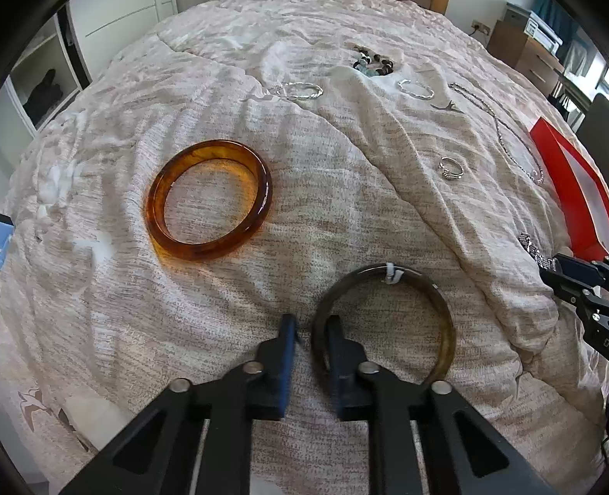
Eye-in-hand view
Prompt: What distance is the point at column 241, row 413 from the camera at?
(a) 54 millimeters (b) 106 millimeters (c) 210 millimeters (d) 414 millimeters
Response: a

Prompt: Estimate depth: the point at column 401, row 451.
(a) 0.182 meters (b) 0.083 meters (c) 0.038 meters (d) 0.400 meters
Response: c

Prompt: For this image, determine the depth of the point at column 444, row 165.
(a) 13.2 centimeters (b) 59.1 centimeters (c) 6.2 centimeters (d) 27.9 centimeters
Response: a

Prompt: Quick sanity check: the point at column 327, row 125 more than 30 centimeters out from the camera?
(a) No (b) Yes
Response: a

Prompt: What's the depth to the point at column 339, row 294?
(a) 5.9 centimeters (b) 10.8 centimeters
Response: b

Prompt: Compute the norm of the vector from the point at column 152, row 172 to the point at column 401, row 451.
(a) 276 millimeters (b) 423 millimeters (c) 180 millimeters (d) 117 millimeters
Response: c

